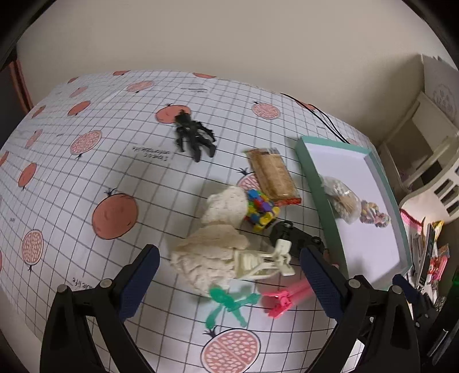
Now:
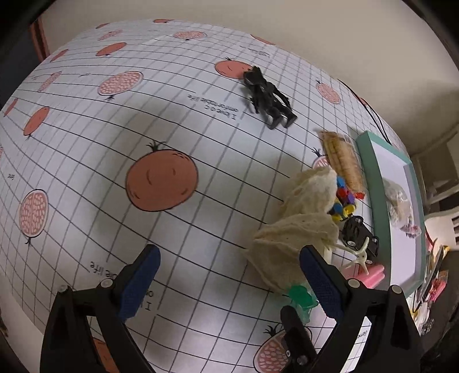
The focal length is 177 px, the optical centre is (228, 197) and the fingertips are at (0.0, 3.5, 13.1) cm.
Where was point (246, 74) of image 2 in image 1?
[176, 118]
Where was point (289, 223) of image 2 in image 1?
[193, 236]
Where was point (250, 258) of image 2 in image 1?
[177, 267]
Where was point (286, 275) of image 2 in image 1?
[204, 280]
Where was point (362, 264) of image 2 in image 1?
[280, 265]
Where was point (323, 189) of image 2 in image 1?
[221, 205]
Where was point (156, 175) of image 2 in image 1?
[110, 213]
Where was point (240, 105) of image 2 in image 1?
[172, 147]
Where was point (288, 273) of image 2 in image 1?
[205, 278]
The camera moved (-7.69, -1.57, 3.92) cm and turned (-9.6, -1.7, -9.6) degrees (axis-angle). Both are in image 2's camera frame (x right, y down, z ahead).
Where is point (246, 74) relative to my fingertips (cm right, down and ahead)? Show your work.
Match in image 1: (176, 118)
Lens distortion: too large to triangulate
Depth ~ 19.7 cm
Right of the camera ~ 2.5 cm
Down from the camera ~ -16.8 cm
From the fingertips = (right, down, depth) - fingertips = (2.5, -16.8, 19.7) - (0.0, 3.5, 13.1) = (2.5, -20.3, 6.6) cm
Between the fingers? no
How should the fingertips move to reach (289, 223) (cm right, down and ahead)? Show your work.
Match in image 1: (193, 236)
Lens distortion: small
With the camera's turn undone = (193, 236) rotated by (9.6, 1.7, 9.6) degrees = (196, 200)
Parallax in x = 196 - 289 = -93 px
Pixels from centre = 196 - 228 = -32 px
Depth = (focal length * move right - pixels from centre * move ahead) / parallax = (177 * (-7.69) - (-32) * 3.92) / (-93) = (-1361.13 - (-125.44)) / (-93) = -1235.69 / (-93) = 13.3 cm
Right of the camera ~ 4.8 cm
Down from the camera ~ 2.0 cm
From the fingertips = (right, down, depth) - fingertips = (4.8, 2.0, 13.3) - (0.0, 3.5, 13.1) = (4.8, -1.5, 0.2) cm
Between the fingers? maybe
